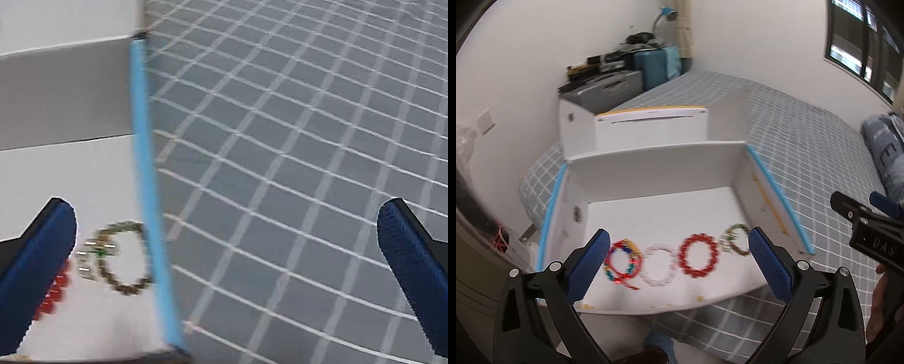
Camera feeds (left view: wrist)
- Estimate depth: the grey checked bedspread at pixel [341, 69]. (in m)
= 0.444
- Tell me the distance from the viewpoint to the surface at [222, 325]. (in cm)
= 28.0
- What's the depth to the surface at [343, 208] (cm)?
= 33.2
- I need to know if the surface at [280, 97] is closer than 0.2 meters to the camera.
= no
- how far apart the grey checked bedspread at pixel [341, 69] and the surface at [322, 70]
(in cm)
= 2.8
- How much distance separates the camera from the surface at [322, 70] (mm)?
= 439
